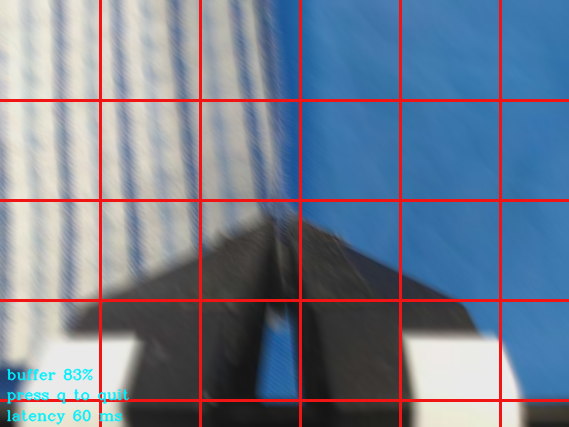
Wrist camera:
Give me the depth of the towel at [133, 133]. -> About 217 millimetres from the camera.
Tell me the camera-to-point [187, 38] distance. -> The camera is 222 millimetres from point [187, 38].
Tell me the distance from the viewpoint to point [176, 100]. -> 219 millimetres.
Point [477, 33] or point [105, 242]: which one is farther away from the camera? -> The farther one is point [477, 33].
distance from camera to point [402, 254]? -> Roughly 224 millimetres.
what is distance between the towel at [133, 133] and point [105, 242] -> The distance is about 43 millimetres.
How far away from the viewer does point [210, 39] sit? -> 219 millimetres, roughly.
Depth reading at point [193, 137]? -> Looks like 214 millimetres.
